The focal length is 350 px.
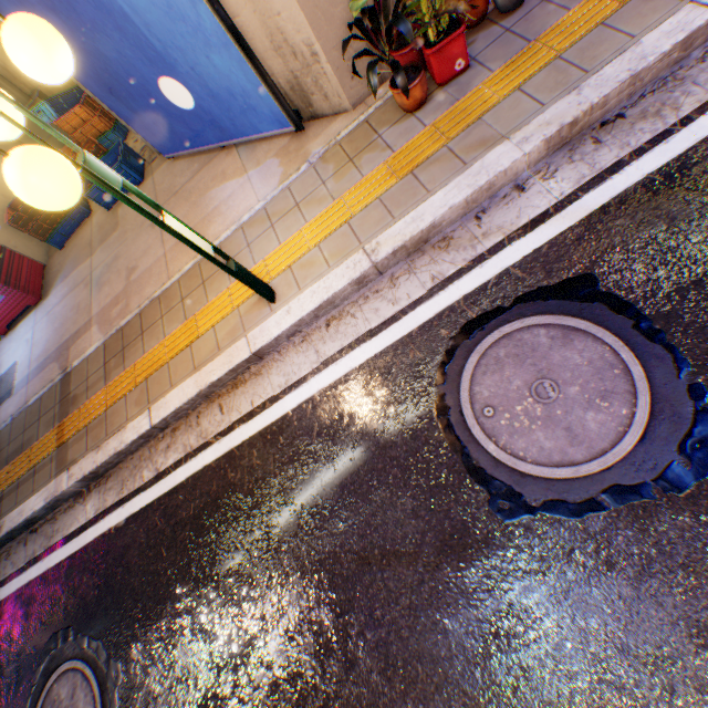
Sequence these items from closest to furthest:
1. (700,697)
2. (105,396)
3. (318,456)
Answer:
(700,697)
(318,456)
(105,396)

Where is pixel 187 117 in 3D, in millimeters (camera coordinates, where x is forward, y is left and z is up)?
(4344, 2043, 2898)

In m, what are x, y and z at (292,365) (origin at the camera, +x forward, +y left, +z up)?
(3.27, 0.57, -0.11)

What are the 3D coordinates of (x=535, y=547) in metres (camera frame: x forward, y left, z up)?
(2.01, -1.04, -1.10)

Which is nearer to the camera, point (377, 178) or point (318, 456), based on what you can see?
point (318, 456)

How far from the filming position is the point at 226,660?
2648 millimetres

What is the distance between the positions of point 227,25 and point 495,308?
132 inches

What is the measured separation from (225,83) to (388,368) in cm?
344

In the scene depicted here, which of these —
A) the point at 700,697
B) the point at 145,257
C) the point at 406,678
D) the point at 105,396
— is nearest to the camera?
the point at 700,697

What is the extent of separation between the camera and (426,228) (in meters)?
2.86

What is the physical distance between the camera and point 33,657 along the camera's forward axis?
3.61 m

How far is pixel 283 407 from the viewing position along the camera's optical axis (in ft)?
10.4

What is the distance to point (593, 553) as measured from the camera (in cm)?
189

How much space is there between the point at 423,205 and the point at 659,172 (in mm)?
1572

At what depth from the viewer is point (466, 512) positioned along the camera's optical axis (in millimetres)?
2232

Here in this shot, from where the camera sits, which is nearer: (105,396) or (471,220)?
(471,220)

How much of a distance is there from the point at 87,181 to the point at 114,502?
5.21m

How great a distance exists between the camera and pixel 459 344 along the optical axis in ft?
8.56

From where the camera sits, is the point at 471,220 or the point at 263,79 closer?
the point at 471,220

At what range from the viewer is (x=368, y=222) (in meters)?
3.14

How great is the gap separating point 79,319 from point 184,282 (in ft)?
7.41

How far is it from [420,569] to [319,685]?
3.36ft

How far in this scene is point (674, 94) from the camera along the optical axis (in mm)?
2465
